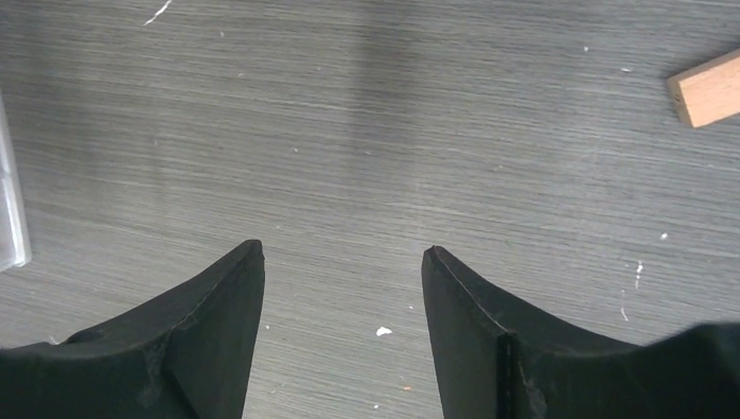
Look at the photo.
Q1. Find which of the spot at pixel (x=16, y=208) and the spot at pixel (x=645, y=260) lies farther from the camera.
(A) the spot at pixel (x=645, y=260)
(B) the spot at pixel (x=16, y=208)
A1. (B)

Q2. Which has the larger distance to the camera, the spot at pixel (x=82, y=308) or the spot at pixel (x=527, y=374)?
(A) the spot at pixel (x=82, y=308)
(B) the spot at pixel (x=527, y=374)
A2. (A)

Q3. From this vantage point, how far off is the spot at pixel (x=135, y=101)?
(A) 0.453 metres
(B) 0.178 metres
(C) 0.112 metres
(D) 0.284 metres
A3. (D)

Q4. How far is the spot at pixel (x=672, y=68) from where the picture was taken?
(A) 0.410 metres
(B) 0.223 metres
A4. (B)

